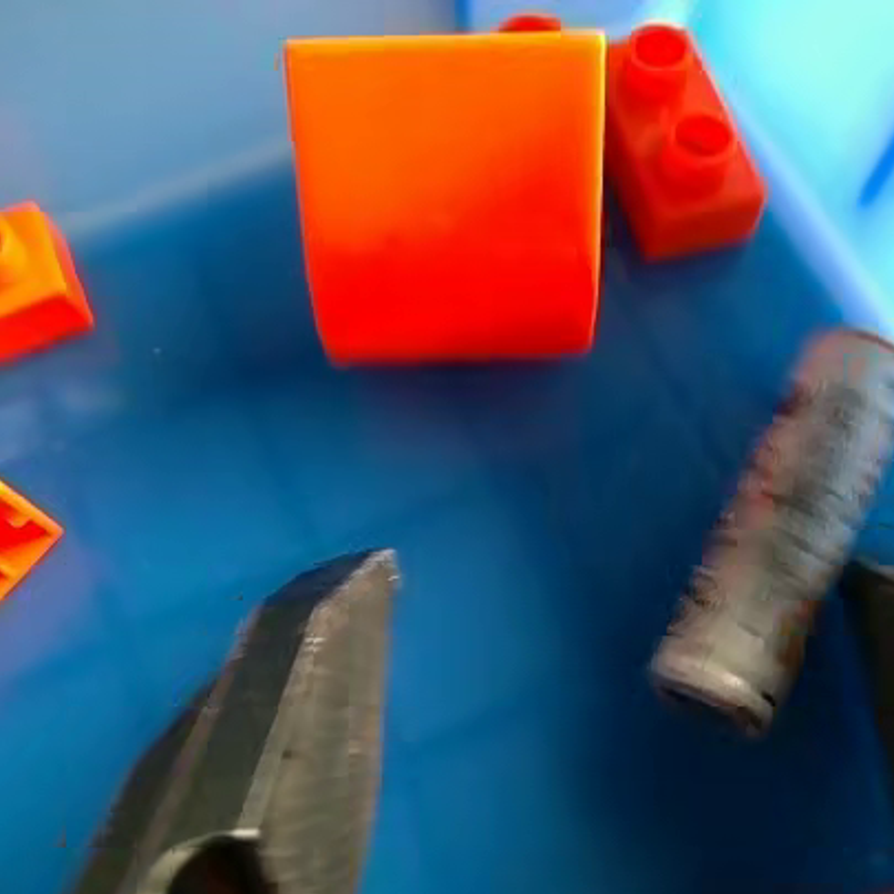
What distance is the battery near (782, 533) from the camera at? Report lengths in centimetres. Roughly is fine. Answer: Around 9 centimetres
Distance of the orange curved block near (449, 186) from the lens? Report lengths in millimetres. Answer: Around 100 millimetres
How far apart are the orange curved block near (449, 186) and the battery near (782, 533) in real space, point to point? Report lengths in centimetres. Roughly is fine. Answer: Around 5 centimetres
